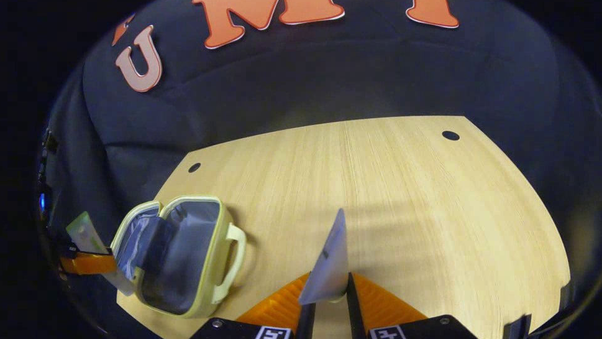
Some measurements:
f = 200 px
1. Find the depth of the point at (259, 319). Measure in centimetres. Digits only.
7.2
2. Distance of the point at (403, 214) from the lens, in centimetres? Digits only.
32.3
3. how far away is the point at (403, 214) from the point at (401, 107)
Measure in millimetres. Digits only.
417
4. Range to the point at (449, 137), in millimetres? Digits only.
459
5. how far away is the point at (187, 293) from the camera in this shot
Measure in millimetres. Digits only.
279
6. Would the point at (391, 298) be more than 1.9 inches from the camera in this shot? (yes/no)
Yes.
